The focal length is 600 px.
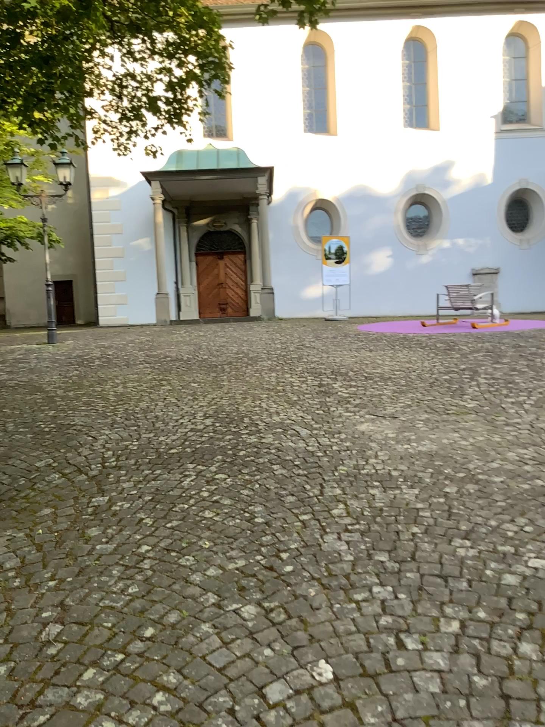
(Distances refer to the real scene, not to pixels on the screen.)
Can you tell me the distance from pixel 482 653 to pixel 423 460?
6.80 feet

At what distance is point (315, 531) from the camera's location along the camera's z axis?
290 cm

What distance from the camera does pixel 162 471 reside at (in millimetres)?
3998

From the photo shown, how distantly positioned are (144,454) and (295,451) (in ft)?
3.63

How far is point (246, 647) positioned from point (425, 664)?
22.5 inches

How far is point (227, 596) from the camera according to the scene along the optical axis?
2.33 meters

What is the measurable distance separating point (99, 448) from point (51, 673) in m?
2.79

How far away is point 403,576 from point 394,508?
737mm

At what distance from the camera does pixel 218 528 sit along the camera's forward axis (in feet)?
9.83

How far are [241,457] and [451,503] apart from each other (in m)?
1.57

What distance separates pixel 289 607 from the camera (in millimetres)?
2223

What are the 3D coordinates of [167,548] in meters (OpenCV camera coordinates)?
(-0.48, 0.90, 2.81)

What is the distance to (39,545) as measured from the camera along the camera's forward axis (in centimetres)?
298

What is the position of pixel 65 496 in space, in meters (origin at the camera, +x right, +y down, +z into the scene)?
(-1.25, 0.86, 3.65)

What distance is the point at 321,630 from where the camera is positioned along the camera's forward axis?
206cm

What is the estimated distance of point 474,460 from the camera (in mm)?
3848

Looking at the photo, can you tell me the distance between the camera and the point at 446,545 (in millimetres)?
2664

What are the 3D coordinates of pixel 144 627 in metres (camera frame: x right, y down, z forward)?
(-0.45, 0.97, 2.15)
